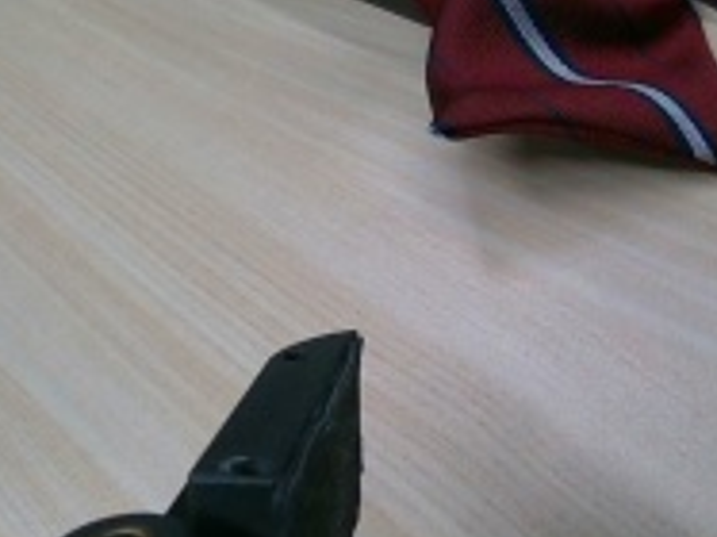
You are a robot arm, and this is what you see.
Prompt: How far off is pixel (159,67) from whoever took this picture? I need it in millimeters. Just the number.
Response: 232

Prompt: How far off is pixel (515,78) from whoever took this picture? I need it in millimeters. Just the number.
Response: 164

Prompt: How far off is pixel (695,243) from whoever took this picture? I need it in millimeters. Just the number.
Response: 152

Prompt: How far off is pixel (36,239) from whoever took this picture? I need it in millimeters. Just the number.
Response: 210

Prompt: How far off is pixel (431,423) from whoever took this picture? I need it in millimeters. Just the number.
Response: 150

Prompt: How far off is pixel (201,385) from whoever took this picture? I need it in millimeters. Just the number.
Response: 171

